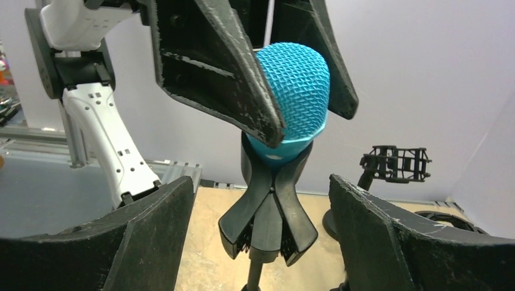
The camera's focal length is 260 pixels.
the microphone at pixel (x=294, y=66) sideways correction: 0.016 m right
measured fingertip distance to the black shock-mount stand at pixel (x=267, y=227): 0.020 m
the microphone at pixel (x=294, y=66) along-axis offset from the gripper tips: 0.027 m
